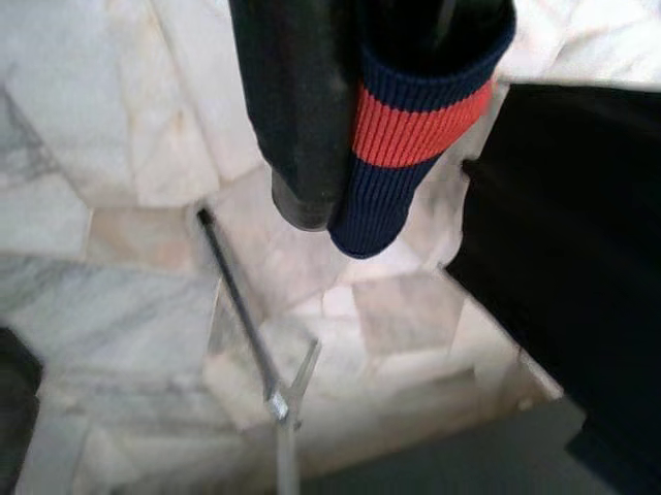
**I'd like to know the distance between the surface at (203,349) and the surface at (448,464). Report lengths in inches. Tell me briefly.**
Close to 23.4 in.

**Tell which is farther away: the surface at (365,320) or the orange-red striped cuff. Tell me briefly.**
The surface at (365,320) is deeper.

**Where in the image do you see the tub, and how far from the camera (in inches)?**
No tub in view, so I can't say.

